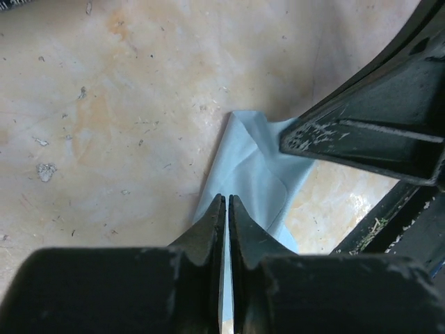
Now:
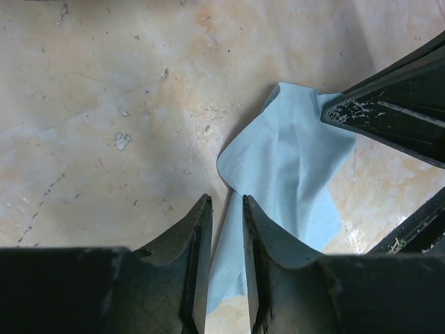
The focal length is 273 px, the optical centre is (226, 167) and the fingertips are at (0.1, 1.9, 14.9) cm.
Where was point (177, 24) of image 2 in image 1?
[86, 37]
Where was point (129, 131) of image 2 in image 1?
[52, 160]
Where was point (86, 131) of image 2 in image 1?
[2, 168]
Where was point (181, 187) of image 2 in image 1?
[122, 209]
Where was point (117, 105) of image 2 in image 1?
[32, 135]
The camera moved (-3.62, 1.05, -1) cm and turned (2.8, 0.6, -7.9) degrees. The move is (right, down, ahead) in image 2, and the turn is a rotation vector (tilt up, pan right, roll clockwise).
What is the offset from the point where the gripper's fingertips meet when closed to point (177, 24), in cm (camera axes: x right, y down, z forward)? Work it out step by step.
Match in image 1: (86, 37)
Lens distortion: small
With the camera's turn undone = (86, 37) rotated by (-2.8, -0.6, 7.9) degrees = (104, 35)
Disparity in x = 104 − 177 = -73 px
Pixels from centre = 104 − 226 = -122 px
Depth = (focal length × move right − pixels from centre × move ahead) ÷ disparity = (273 × (-3.62) − (-122) × (-1)) ÷ (-73) = (-988.26 − 122) ÷ (-73) = -1110.26 ÷ (-73) = 15.2 cm
Right of the camera = (x − centre x) × depth ÷ focal length = (177 − 226) × 15.2 ÷ 273 = -2.7 cm
Down from the camera = (y − centre y) × depth ÷ focal length = (24 − 167) × 15.2 ÷ 273 = -8.0 cm
Offset = (right, down, depth) − fingertips = (-2.7, -8.0, 15.2) − (0.1, 1.9, 14.9) = (-2.8, -9.9, 0.3) cm
Between the fingers? no
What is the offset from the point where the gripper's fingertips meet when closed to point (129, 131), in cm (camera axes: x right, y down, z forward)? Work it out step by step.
Match in image 1: (52, 160)
Lens distortion: small
With the camera's turn undone = (52, 160) rotated by (-2.8, -0.6, 7.9) degrees = (50, 149)
Disparity in x = 50 − 129 = -79 px
Pixels from centre = 50 − 226 = -176 px
Depth = (focal length × move right − pixels from centre × move ahead) ÷ disparity = (273 × (-3.62) − (-176) × (-1)) ÷ (-79) = (-988.26 − 176) ÷ (-79) = -1164.26 ÷ (-79) = 14.7 cm
Right of the camera = (x − centre x) × depth ÷ focal length = (129 − 226) × 14.7 ÷ 273 = -5.2 cm
Down from the camera = (y − centre y) × depth ÷ focal length = (131 − 167) × 14.7 ÷ 273 = -1.9 cm
Offset = (right, down, depth) − fingertips = (-5.2, -1.9, 14.7) − (0.1, 1.9, 14.9) = (-5.3, -3.8, -0.2) cm
Between the fingers? no
